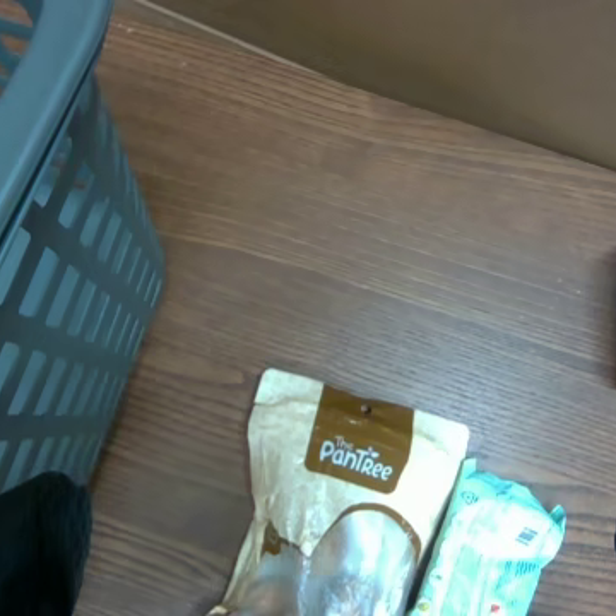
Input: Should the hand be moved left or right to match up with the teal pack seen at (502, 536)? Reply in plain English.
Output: To line up with the teal pack seen at (502, 536), the gripper must shift right.
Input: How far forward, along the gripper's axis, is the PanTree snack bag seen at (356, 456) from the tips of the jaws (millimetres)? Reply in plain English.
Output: The forward distance from the fingertips along the tool axis to the PanTree snack bag seen at (356, 456) is 217 mm.
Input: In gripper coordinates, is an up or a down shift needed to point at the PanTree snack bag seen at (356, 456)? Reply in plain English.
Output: In the tool frame, the vertical direction toward the PanTree snack bag seen at (356, 456) is down.
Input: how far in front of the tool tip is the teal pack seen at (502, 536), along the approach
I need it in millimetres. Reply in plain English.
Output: In the gripper's forward direction, the gap from the tips to the teal pack seen at (502, 536) measures 197 mm.
